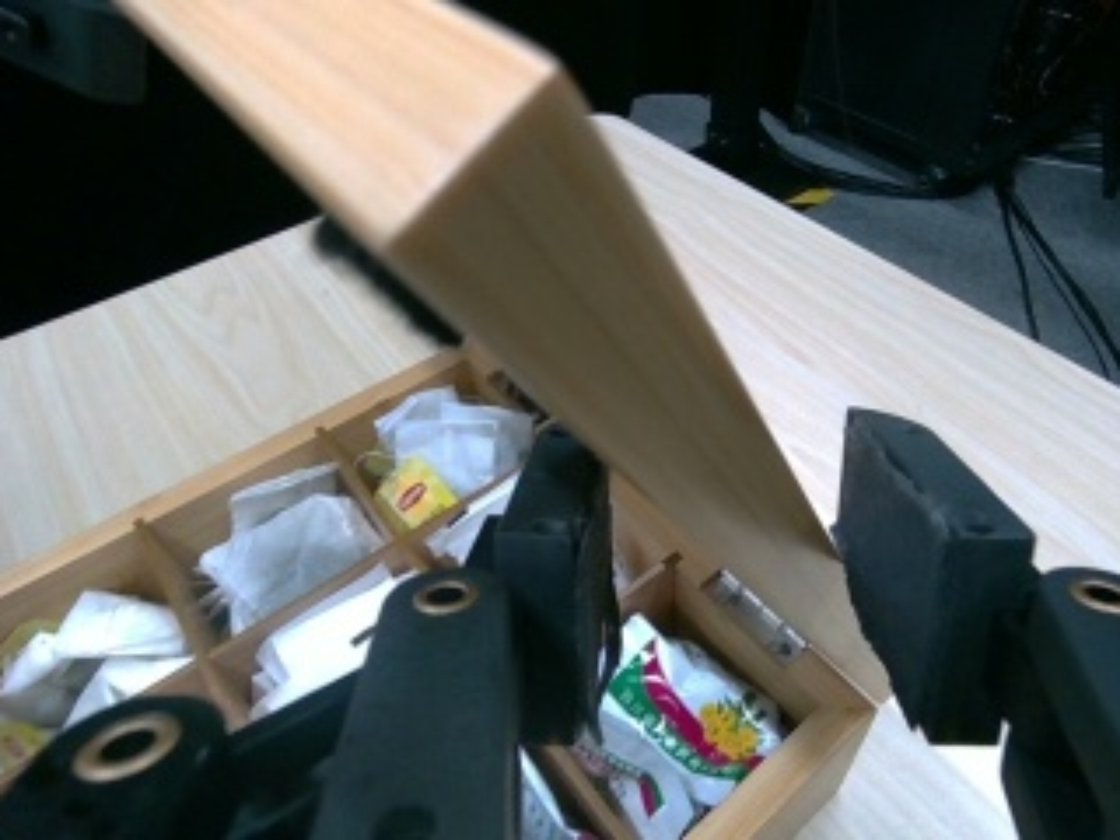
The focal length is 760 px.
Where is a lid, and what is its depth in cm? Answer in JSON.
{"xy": [411, 113], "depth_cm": 4.1}
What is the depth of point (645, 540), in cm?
27.2
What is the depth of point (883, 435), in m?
0.09
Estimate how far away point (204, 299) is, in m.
0.49
